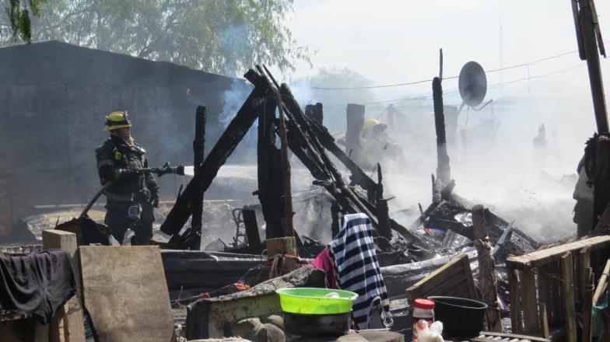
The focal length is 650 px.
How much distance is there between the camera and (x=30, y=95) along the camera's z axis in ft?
61.2

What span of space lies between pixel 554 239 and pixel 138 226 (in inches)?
363

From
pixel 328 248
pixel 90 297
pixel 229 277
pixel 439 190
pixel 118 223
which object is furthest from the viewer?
pixel 439 190

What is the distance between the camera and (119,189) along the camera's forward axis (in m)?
9.46

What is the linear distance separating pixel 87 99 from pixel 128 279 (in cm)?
1583

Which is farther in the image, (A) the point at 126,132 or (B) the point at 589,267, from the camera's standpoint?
(A) the point at 126,132

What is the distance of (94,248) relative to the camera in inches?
190

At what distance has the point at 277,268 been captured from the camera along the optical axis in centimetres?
615

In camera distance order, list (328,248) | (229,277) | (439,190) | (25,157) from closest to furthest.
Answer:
1. (328,248)
2. (229,277)
3. (439,190)
4. (25,157)

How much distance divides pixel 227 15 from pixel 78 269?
29.8 metres

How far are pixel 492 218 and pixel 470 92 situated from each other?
274 inches

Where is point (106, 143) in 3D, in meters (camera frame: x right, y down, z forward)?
(-2.84, -0.40, 9.35)

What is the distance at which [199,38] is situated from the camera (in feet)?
106

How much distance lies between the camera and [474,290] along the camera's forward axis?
5781 mm

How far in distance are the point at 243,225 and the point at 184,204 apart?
4.52 meters

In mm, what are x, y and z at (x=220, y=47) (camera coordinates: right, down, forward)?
(-4391, -6455, 33906)

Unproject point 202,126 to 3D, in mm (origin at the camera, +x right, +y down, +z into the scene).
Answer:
(-1647, -720, 10492)

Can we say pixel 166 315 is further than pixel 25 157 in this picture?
No

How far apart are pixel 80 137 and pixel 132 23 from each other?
14772 millimetres

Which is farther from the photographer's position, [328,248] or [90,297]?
[328,248]

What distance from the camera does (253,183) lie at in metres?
21.0

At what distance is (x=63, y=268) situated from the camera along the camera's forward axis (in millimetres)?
4750

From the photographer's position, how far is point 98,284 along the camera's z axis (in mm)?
4684
